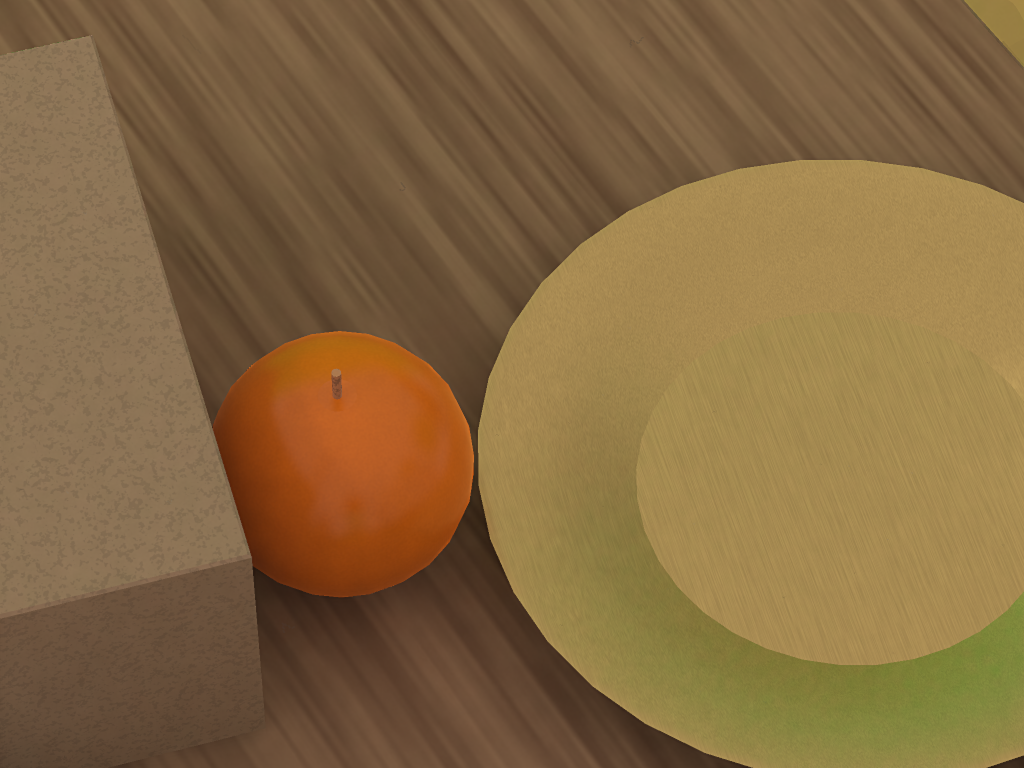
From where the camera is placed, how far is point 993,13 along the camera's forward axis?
2.273m

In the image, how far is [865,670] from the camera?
3.562 feet

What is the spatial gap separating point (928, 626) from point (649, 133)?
0.596 ft

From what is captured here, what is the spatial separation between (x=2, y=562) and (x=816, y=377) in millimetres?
250

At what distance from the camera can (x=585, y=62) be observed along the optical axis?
3.958ft

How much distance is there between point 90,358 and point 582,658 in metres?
0.150

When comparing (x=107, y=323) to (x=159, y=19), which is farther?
(x=159, y=19)

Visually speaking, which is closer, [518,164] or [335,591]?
[335,591]

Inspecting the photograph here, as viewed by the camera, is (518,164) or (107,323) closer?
(107,323)

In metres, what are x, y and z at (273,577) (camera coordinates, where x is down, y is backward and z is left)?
(0.050, -1.080, 0.062)

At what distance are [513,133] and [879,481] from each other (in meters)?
0.157

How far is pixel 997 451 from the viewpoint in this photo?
1126 millimetres

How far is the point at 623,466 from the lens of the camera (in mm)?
1121

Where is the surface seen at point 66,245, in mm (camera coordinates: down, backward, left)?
(-36, -1062, 114)

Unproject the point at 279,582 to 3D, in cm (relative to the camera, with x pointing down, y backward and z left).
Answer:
(5.2, -108.2, 6.1)

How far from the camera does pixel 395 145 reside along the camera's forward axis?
3.900 ft

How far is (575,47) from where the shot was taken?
1.210 m

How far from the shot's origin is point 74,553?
3.311 feet

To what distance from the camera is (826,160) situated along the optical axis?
116.5cm

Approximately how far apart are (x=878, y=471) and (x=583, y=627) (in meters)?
0.099

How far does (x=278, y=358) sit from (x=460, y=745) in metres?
0.111
